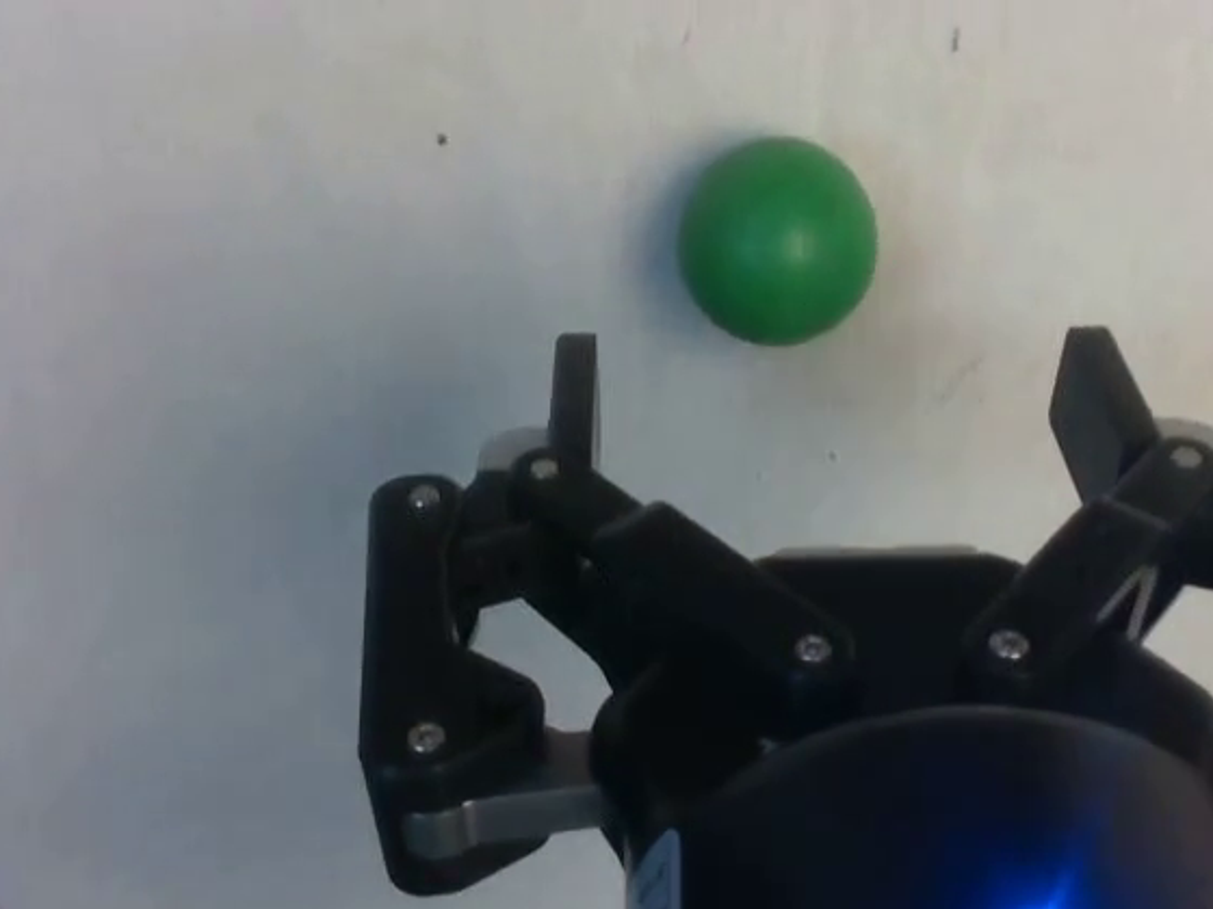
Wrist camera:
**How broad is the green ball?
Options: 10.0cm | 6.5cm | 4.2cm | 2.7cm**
4.2cm

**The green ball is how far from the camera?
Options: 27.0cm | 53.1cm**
27.0cm

